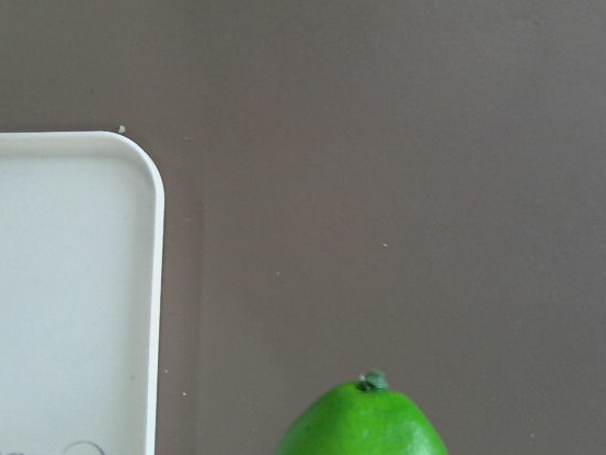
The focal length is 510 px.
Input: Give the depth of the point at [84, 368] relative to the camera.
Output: 0.265 m
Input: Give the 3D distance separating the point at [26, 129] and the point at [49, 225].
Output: 0.055 m
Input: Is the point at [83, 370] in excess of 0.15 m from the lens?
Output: Yep
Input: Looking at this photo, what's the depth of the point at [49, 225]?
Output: 0.273 m
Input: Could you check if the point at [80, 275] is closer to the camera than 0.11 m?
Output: Nope
